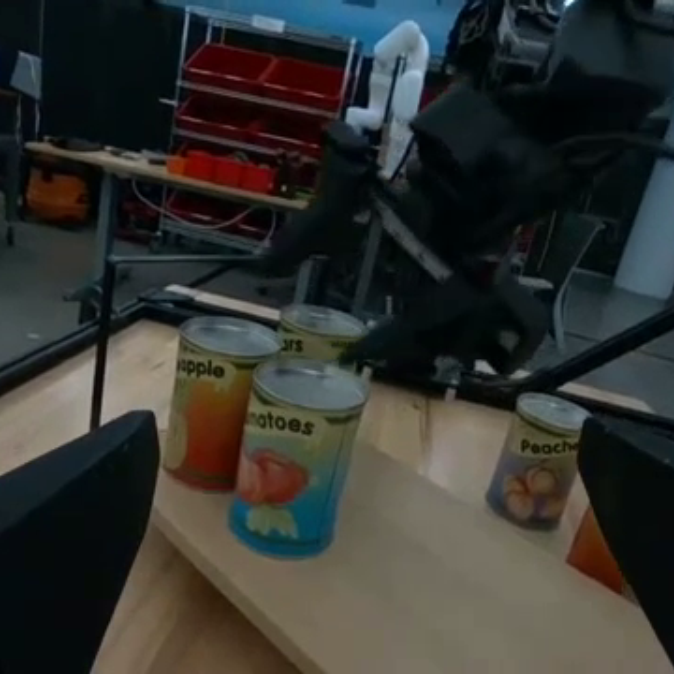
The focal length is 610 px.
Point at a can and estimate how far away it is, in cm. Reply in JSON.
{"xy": [309, 395], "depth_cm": 33.7}
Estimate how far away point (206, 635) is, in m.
0.336
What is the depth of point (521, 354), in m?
0.326
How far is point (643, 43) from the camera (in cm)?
29.9
